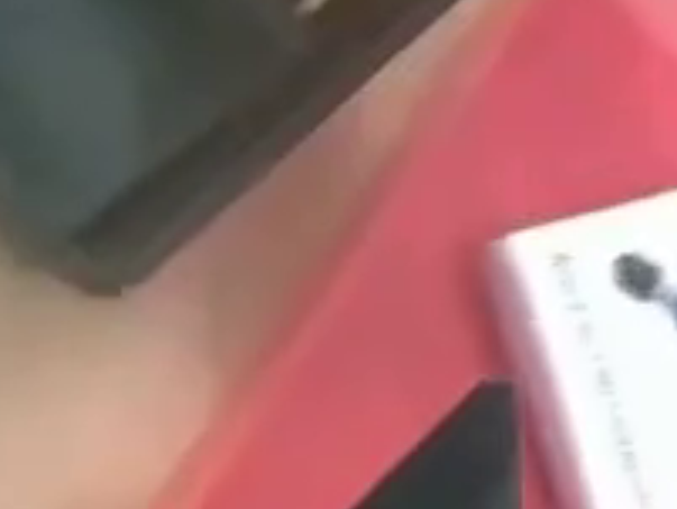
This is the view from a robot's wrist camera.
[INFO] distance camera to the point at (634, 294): 27.5 centimeters
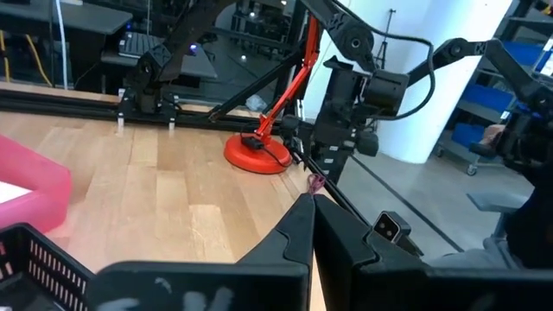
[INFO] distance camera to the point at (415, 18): 269.0 centimeters
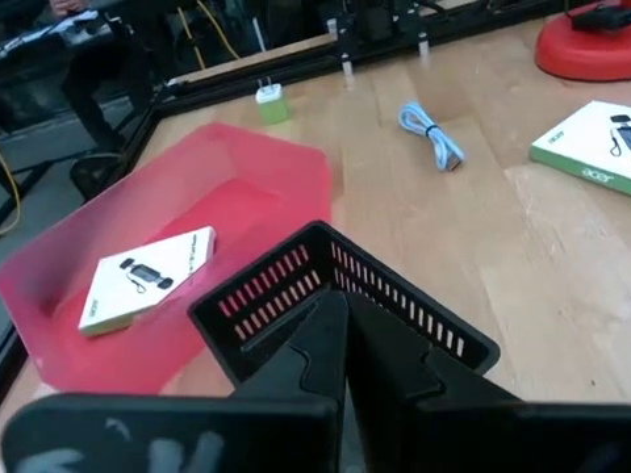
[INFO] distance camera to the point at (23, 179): 285.8 centimeters
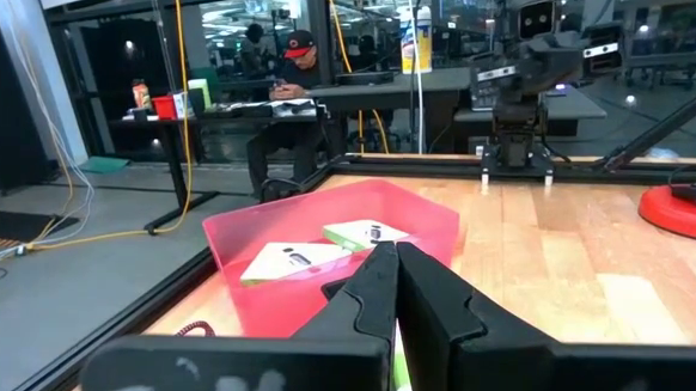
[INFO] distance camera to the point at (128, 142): 432.8 centimeters
